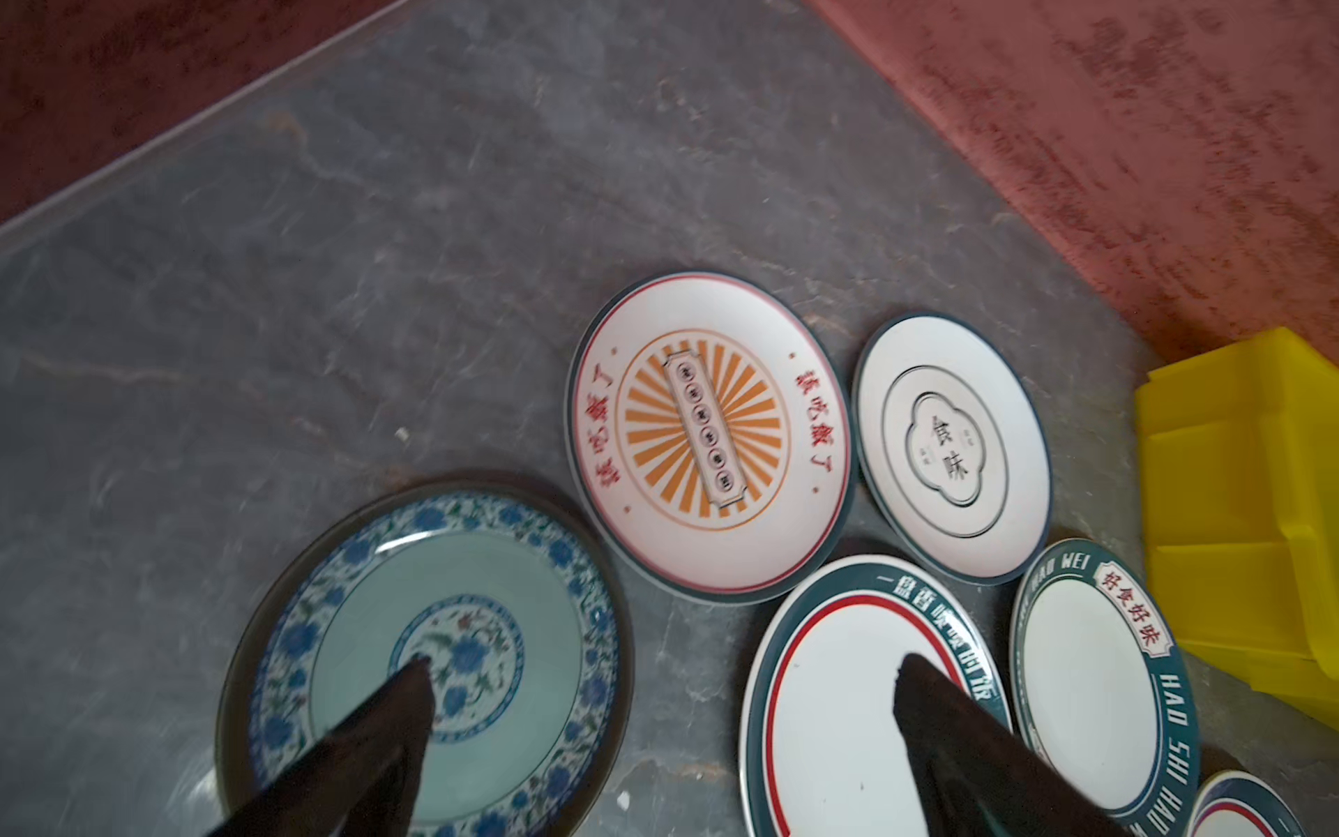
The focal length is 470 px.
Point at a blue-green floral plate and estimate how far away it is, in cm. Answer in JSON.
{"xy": [467, 577], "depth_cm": 21.9}
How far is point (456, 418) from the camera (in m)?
0.235
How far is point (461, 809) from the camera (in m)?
0.196
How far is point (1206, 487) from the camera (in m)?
0.370
